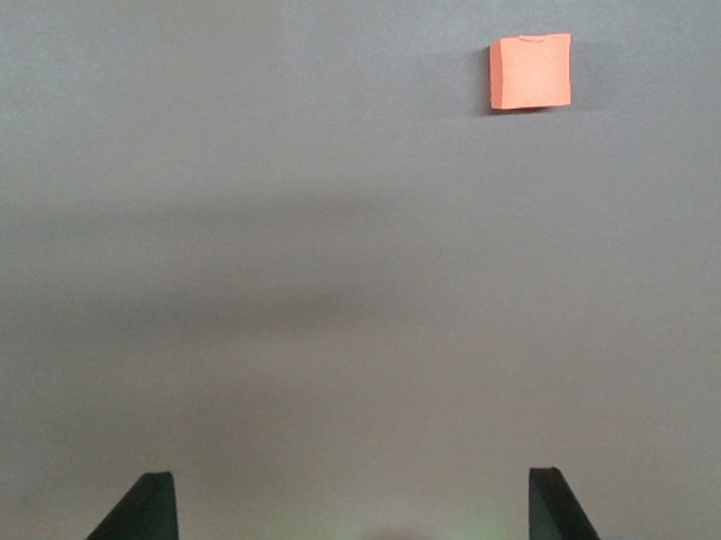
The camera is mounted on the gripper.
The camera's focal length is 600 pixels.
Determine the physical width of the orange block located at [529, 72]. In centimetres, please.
Roughly 7.4cm.
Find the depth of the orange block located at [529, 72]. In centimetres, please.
Roughly 53.8cm.
